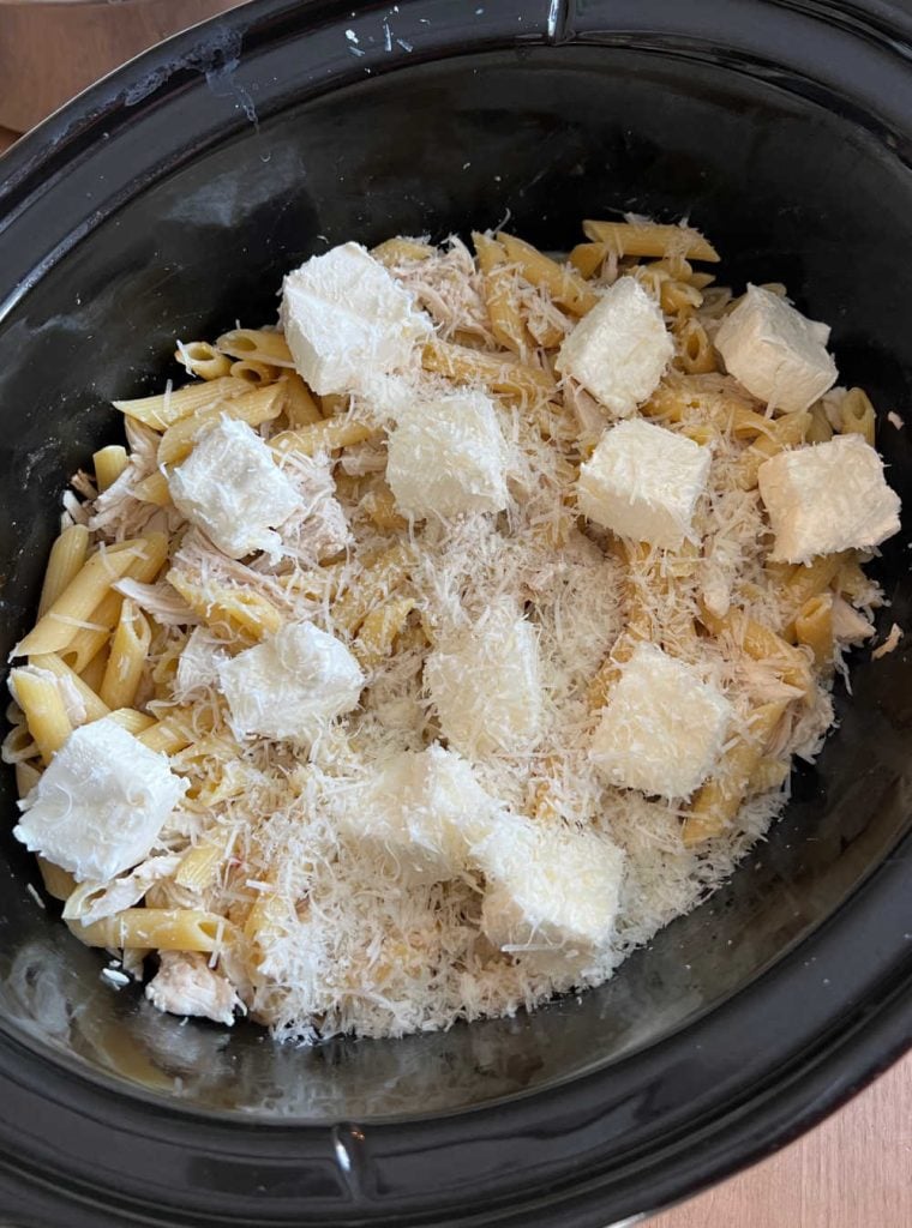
> width of the shredded chicken @ (192, 987) (cm)? Leave out the unit.
1.6
> I'd like to know the width of the white cheese block @ (99, 804). Use cm. Leave out the unit.
3.5
> Judging from the image, how far is the white cheese block @ (99, 804) from the penne pasta @ (155, 929) (cm)? Leave out the unit.
3.5
